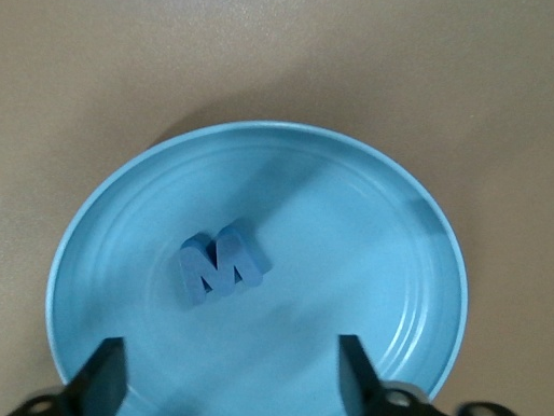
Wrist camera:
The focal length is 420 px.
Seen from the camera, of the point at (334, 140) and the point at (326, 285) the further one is the point at (326, 285).
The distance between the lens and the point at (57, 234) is 20.0 cm.
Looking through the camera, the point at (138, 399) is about 22.3 cm away.
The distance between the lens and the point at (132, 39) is 17.5 cm.
